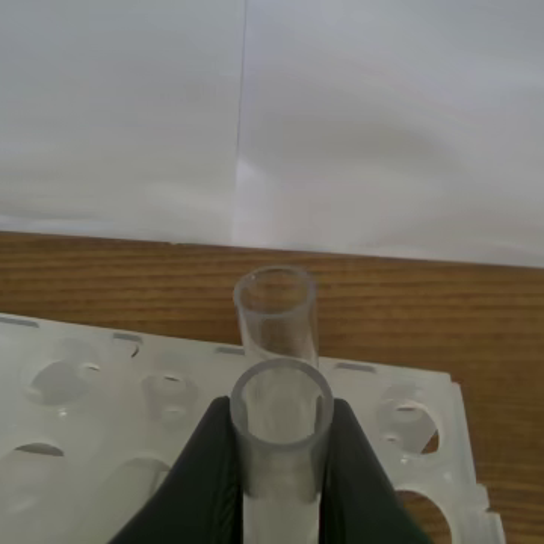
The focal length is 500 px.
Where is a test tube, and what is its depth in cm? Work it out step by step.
Position in the image: (274, 295)
Edge pixels: (239, 316), (315, 316)
Span in pixels = 315 - 239 = 76 px
True span: about 4.1 cm
Depth = focal length * true span / span in pixels = 500 * 4.1 / 76 = 27.0 cm
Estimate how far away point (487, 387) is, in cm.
25.1
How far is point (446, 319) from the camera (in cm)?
28.0
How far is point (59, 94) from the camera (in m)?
0.237
